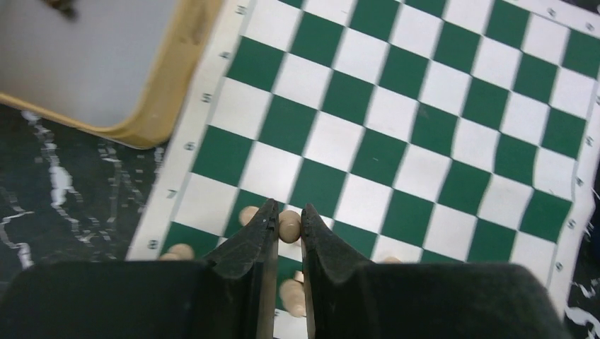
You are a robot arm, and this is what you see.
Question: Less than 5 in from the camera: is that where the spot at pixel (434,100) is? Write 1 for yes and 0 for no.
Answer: 0

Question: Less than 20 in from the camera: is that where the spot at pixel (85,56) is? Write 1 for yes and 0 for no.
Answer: 1

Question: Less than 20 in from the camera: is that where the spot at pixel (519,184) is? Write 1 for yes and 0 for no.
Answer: 1

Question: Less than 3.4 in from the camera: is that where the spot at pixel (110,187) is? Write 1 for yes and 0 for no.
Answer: 0

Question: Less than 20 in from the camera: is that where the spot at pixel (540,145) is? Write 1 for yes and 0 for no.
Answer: 1

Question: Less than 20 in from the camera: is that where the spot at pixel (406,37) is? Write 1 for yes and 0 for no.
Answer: 1

